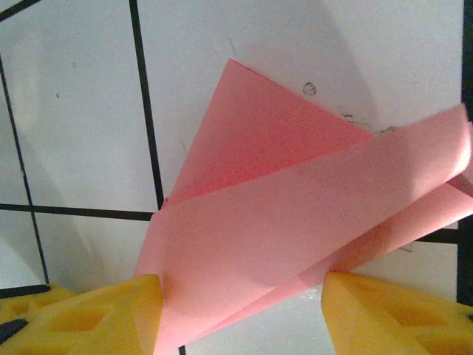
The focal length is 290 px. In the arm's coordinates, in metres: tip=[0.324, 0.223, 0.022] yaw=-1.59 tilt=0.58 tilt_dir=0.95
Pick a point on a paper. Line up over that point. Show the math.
Paper: at (286, 196)
Spot straight below the gripper: (242, 288)
Error right in the picture ≈ 0.014 m
Error up in the picture ≈ 0.031 m
Picture right, in the arm's axes = (cos(yaw), sin(yaw)) = (cos(-1.59), sin(-1.59)) = (-0.019, -1.000)
Picture up, in the arm's axes = (-sin(yaw), cos(yaw)) = (1.000, -0.019)
Move = error right · picture right + error up · picture up = 0.014 · (-0.019, -1.000) + 0.031 · (1.000, -0.019) = (0.031, -0.015) m
Goal = tip + move = (0.324, 0.223) + (0.031, -0.015) = (0.355, 0.208) m
Length of the move = √(0.031² + (-0.015)²) = 0.034 m
Already lined up (within 0.02 m)? 0.034 ≥ 0.02, so no
